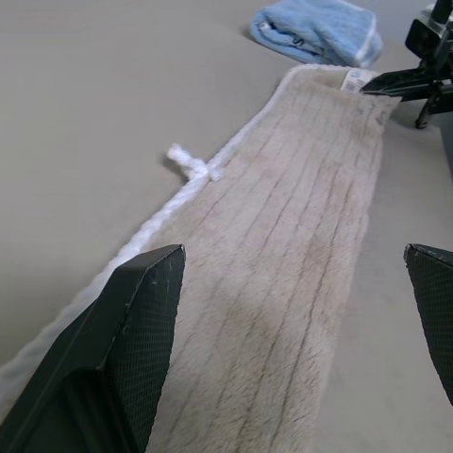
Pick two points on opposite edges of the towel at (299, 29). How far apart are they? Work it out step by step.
True size ≈ 16.0 cm
Edge pixels: (251, 25), (378, 36)
Size in pixels = √((378 - 251)² + (36 - 25)²) = 127 px
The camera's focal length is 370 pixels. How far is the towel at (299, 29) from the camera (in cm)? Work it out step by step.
Distance from the camera = focal length × true size / size in pixels = 370 × 16.0 / 127 = 46.6 cm
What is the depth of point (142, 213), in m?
0.21
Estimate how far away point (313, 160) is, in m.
0.29
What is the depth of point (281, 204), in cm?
24.0
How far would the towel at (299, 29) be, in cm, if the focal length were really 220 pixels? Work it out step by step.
Distance from the camera = focal length × true size / size in pixels = 220 × 16.0 / 127 = 27.7 cm
